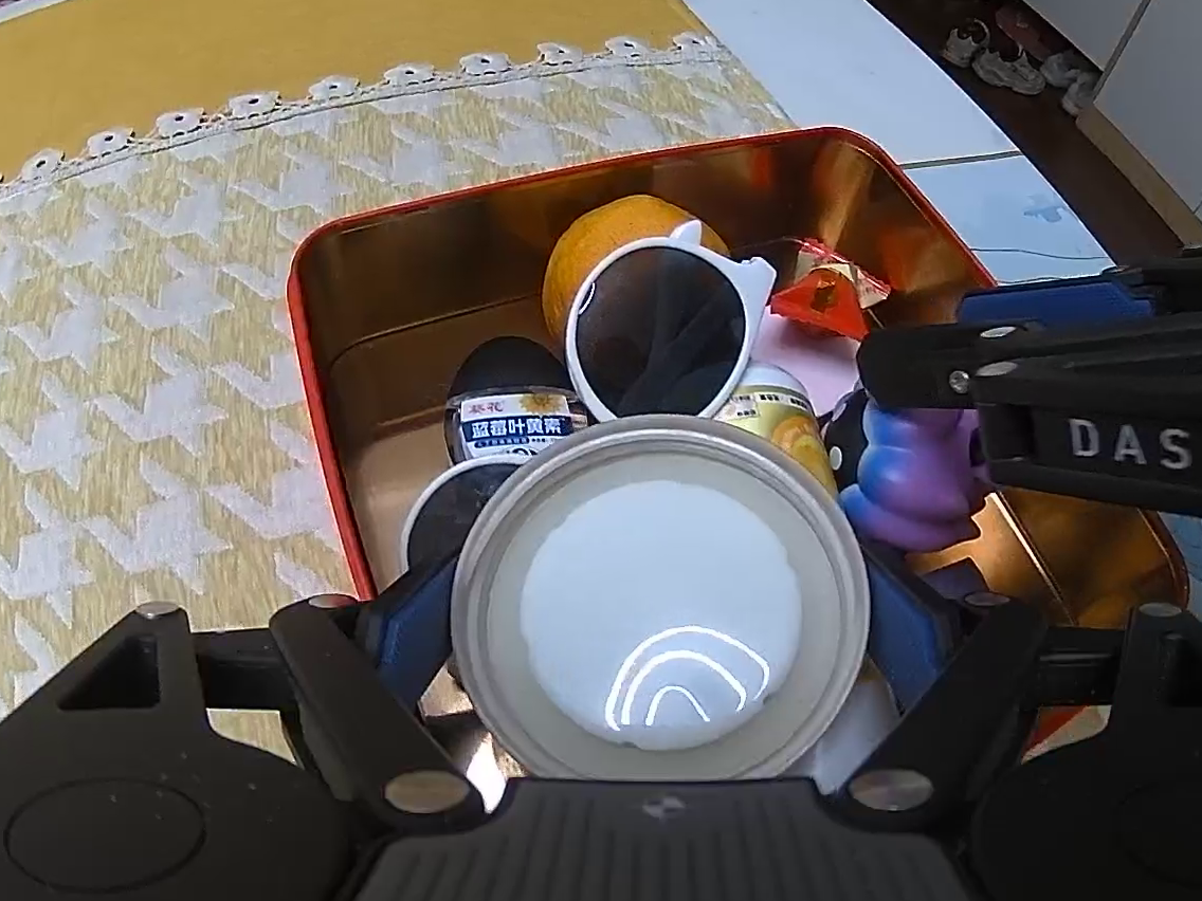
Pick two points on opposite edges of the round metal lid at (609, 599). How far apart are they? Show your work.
Physical size ≈ 6.9 cm
Edges: (452, 603), (868, 595)
Size in the image = sqrt((868 - 452)^2 + (603 - 595)^2) = 416 px
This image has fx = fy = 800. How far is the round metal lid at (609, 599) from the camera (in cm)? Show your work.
Depth = focal length * physical size / size in the image = 800 * 6.9 / 416 = 13.3 cm
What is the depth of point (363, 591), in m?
0.137
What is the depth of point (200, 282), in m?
0.247
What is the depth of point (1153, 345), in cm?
10.4
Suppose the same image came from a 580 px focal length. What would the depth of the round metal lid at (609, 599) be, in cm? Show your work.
Depth = focal length * physical size / size in the image = 580 * 6.9 / 416 = 9.6 cm
